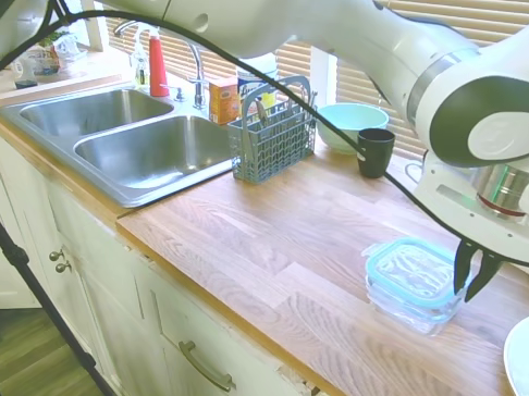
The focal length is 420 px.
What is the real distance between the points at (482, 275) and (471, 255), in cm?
2.8
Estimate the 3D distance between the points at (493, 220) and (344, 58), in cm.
23.8
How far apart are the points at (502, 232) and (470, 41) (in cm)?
21.2
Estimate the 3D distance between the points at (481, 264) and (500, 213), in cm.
7.9
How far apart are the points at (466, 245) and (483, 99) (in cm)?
24.1
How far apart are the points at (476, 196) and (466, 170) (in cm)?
3.1
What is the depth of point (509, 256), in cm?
46.3
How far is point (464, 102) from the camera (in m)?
0.322
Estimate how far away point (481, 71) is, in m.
0.320
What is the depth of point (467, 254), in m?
0.511
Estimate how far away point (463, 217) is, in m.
0.487
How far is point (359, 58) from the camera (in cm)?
41.0
